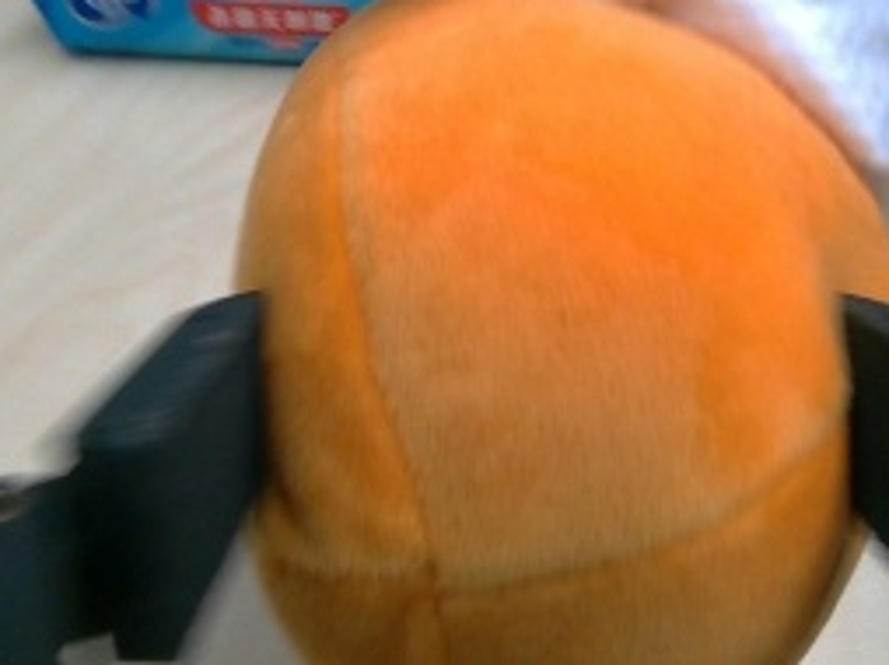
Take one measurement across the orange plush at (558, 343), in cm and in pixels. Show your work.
Physical size ≈ 6.4 cm
Endpoints: (267, 343), (841, 343)
Size in the image = 841 - 267 = 574 px
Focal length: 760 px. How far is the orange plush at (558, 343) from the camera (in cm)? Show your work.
Distance from the camera = focal length × physical size / size in the image = 760 × 6.4 / 574 = 8.5 cm
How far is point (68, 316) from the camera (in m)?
0.22
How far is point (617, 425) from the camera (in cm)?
7.3
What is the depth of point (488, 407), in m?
0.07
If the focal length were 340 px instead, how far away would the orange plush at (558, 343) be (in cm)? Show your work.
Distance from the camera = focal length × physical size / size in the image = 340 × 6.4 / 574 = 3.8 cm
